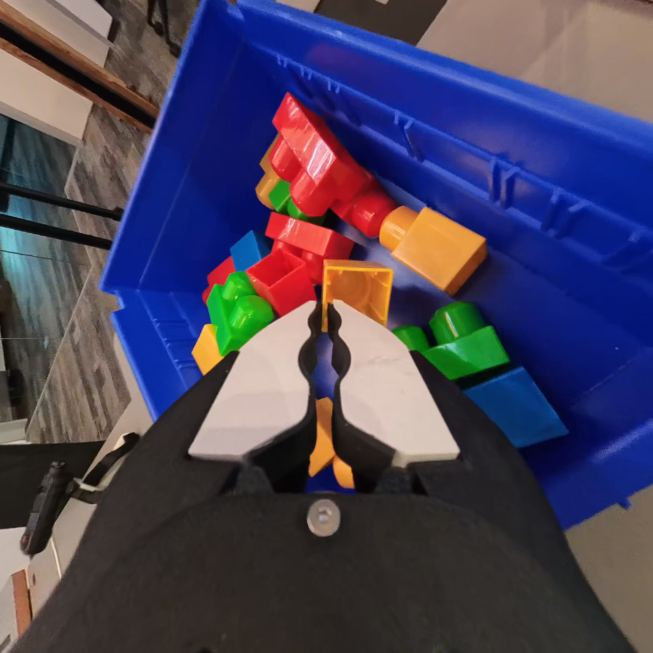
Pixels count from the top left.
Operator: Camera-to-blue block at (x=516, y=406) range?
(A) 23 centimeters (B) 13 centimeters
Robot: B
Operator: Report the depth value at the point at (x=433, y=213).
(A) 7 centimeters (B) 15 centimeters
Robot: B
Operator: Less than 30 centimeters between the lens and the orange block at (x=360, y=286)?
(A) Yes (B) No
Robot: A
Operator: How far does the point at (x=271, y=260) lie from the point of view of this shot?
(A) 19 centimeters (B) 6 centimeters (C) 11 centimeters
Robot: A
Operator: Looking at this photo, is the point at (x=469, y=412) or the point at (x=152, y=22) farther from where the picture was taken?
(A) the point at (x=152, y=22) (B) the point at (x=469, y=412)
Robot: A
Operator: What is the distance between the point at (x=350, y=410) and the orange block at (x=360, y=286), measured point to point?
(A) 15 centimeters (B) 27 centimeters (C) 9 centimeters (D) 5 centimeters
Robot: C
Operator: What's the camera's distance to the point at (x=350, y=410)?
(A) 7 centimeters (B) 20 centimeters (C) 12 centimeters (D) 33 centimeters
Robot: A
